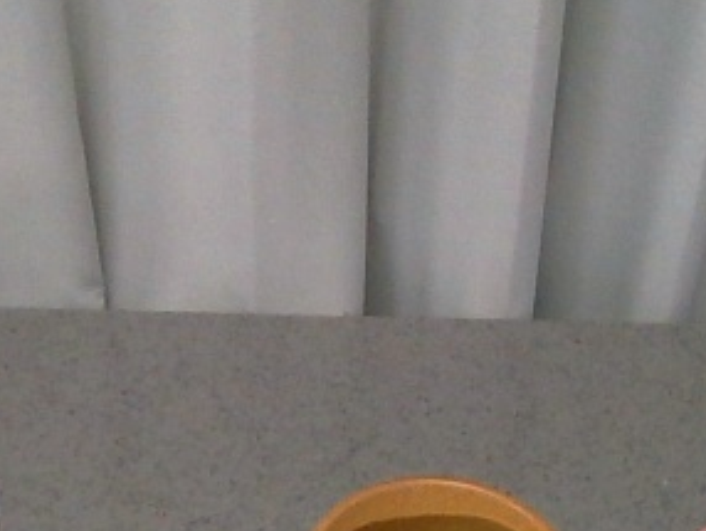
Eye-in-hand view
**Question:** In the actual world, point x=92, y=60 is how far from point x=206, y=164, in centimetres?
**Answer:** 9 cm

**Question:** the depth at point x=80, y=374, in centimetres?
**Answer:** 57 cm

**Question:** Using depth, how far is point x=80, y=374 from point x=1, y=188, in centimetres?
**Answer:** 12 cm

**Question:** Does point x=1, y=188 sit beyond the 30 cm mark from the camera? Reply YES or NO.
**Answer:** YES

